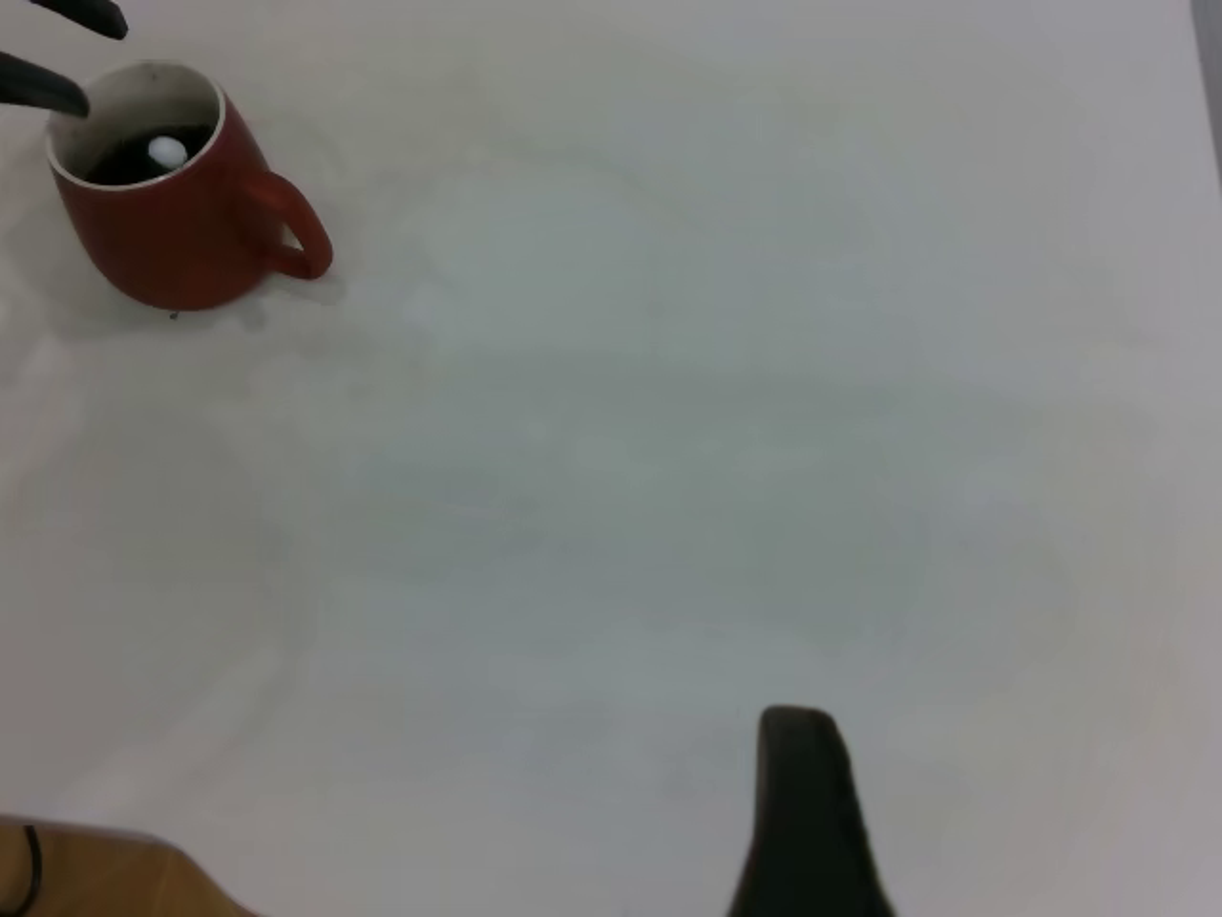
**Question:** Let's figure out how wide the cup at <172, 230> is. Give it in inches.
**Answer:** 3.9in

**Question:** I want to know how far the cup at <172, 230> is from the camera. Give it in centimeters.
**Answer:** 53.0cm

